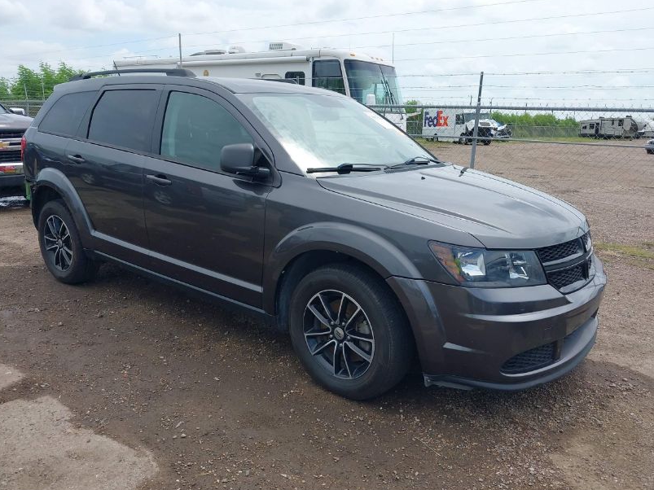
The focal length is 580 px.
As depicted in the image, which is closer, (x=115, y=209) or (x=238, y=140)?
(x=238, y=140)

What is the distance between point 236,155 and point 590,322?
91.1 inches

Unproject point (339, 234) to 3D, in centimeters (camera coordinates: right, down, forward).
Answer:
(7, -6, 317)

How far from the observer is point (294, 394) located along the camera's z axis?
3.44 m

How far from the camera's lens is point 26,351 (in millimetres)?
3950

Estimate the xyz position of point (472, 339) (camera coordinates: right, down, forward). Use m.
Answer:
(0.71, 0.47, 2.85)

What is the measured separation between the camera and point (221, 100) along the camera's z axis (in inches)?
153

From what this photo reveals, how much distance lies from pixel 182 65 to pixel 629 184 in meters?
13.2

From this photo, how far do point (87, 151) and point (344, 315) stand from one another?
8.89 ft

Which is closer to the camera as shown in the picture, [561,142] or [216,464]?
[216,464]

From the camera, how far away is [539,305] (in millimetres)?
2899

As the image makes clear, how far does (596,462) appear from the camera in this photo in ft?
9.40

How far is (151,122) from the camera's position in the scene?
4.27 metres

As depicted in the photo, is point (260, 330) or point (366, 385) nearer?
point (366, 385)

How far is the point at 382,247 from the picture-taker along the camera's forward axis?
9.94 feet

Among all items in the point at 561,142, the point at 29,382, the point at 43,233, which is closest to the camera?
the point at 29,382

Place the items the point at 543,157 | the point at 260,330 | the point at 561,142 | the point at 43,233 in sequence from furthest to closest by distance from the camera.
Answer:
1. the point at 543,157
2. the point at 561,142
3. the point at 43,233
4. the point at 260,330

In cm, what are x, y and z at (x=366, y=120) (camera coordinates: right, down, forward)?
(31, -95, 446)

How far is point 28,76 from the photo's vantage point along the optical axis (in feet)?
105

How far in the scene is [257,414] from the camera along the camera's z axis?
3220mm

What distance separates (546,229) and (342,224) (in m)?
1.09

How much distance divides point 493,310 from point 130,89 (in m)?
3.28

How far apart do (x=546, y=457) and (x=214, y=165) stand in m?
2.59
